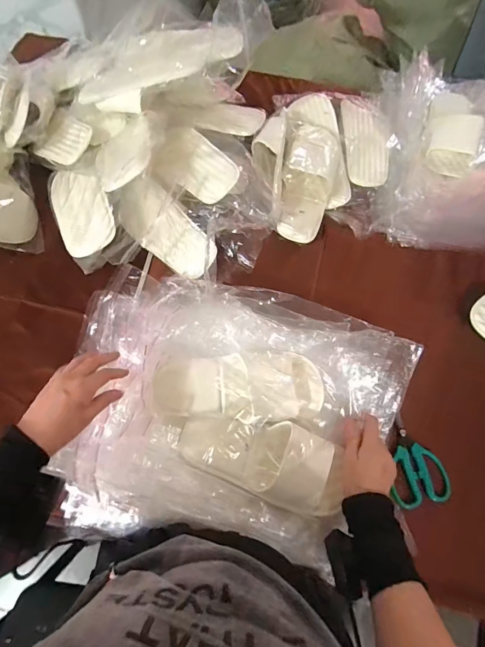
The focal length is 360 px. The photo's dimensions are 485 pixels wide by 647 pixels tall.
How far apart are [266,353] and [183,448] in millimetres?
178

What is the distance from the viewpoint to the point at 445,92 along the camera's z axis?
820 mm

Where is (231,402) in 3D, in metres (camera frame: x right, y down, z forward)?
(-0.016, 0.115, 0.527)

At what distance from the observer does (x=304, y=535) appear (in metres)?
0.48

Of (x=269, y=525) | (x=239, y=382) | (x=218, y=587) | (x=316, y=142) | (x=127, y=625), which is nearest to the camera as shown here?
(x=127, y=625)

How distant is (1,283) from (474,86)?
109.1 cm

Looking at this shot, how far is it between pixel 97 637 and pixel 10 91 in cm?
77.0

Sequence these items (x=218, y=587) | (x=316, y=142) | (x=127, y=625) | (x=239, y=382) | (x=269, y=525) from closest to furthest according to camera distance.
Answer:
1. (x=127, y=625)
2. (x=218, y=587)
3. (x=269, y=525)
4. (x=239, y=382)
5. (x=316, y=142)

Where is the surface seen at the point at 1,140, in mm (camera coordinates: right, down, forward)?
(-432, -328, 644)

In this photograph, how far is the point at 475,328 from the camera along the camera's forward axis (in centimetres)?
61.5

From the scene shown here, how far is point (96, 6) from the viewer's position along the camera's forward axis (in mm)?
1213

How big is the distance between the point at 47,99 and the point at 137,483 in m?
0.66

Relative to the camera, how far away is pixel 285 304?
596 mm

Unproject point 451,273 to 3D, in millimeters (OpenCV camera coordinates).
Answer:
(387, -93, 666)

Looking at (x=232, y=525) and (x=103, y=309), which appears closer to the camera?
(x=232, y=525)

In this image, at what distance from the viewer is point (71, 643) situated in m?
0.22

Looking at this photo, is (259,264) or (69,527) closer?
(69,527)

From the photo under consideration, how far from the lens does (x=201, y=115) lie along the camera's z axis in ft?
2.29

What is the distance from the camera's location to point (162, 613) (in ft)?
0.83

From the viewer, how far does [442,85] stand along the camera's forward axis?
817mm

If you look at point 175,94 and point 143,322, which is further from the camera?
point 175,94

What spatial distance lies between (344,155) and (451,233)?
0.829ft

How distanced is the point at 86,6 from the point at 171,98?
0.82 meters
